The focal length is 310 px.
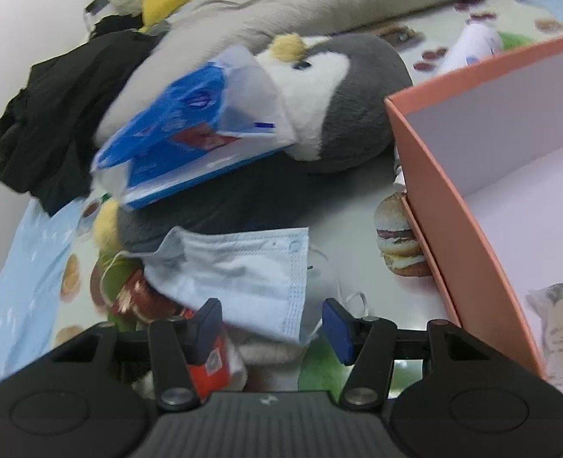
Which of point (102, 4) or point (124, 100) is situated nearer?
point (124, 100)

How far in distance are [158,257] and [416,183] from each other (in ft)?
0.682

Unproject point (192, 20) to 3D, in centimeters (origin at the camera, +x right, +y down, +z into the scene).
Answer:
(-21.7, -52.4, 63.9)

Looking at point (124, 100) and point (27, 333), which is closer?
point (27, 333)

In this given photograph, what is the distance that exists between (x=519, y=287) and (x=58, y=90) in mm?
791

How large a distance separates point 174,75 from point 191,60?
3.8 centimetres

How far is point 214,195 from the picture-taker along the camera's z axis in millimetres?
235

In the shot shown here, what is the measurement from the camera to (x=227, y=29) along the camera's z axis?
44.0 cm

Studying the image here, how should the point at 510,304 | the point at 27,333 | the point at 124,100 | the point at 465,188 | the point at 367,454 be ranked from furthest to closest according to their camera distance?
the point at 124,100 → the point at 27,333 → the point at 465,188 → the point at 510,304 → the point at 367,454

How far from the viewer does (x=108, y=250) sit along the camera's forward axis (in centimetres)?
25.7

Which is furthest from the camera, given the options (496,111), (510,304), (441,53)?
(441,53)

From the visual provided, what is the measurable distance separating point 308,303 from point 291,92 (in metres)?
0.163

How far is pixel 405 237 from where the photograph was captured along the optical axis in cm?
23.8

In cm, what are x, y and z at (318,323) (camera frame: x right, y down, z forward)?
(2.8, 7.1, 22.9)

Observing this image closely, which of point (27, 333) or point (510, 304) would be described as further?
point (27, 333)

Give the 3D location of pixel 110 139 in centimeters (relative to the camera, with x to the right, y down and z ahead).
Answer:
(-13.7, -7.3, 21.9)

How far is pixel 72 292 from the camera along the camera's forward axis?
1.288 feet

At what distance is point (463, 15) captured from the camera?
1.089ft

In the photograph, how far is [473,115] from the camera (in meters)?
0.160

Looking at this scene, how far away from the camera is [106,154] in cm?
21.5

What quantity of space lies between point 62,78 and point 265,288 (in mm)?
673

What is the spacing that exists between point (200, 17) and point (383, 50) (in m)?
0.608

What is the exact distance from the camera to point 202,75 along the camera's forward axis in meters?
0.178
